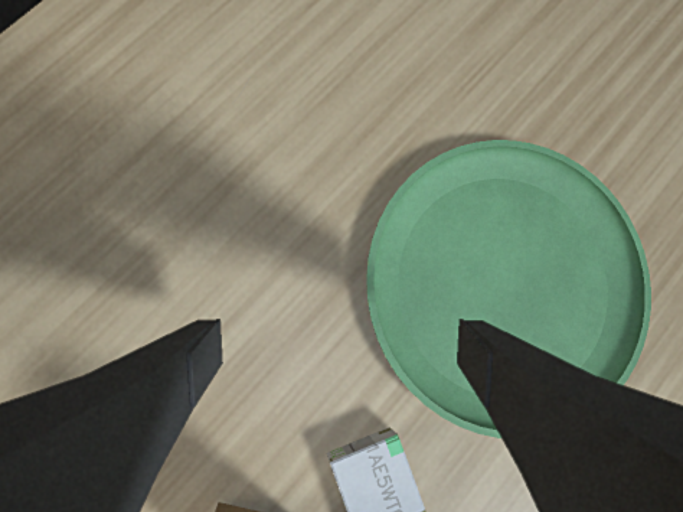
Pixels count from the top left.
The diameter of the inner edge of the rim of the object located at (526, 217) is 0.13 metres.
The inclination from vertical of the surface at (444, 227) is 90°.
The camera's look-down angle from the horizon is 78°.
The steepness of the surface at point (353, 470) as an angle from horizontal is 0°.
